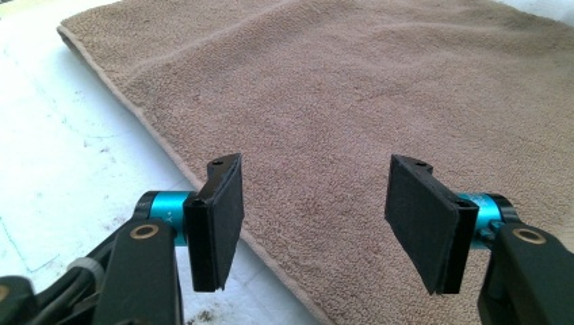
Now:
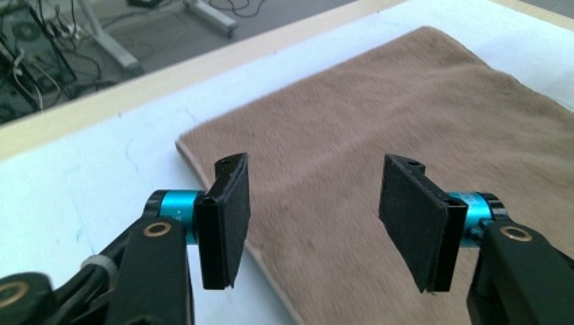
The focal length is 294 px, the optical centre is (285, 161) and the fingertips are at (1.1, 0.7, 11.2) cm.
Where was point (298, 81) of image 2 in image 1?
out of view
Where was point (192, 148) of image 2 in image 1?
[85, 40]
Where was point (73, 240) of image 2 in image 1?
out of view
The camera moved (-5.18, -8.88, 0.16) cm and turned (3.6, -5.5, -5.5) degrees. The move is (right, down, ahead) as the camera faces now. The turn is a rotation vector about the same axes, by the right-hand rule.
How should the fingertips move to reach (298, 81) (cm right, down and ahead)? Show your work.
Same point in image 1: out of view, so can't triangulate
Estimated depth ≈ 31.6 cm
Right of the camera = (x − centre x) × depth / focal length = (298 − 285) × 31.6 / 294 = 1.4 cm
Down from the camera = (y − centre y) × depth / focal length = (81 − 161) × 31.6 / 294 = -8.6 cm
Offset = (right, down, depth) − fingertips = (1.4, -8.6, 31.6) − (1.1, 0.7, 11.2) = (0.3, -9.3, 20.4) cm
Would closing now pinch that exact spot? no
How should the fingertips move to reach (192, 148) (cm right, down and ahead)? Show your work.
Same point in image 1: (85, 40)
Lens distortion: small
Without the rotation = (85, 40) rotated by (-3.6, 5.5, 5.5) degrees = (138, 51)
Parallax in y = 51 − 148 = -97 px
Pixels from centre = 51 − 161 = -110 px
Depth = (focal length × move down − pixels from centre × move ahead) / parallax = (294 × (-8.88) − (-110) × 0.16) / (-97) = (-2610.72 − (-17.6)) / (-97) = -2593.12 / (-97) = 26.7 cm
Right of the camera = (x − centre x) × depth / focal length = (192 − 285) × 26.7 / 294 = -8.4 cm
Down from the camera = (y − centre y) × depth / focal length = (148 − 161) × 26.7 / 294 = -1.2 cm
Offset = (right, down, depth) − fingertips = (-8.4, -1.2, 26.7) − (1.1, 0.7, 11.2) = (-9.5, -1.9, 15.5) cm
Would closing now pinch that exact spot? no
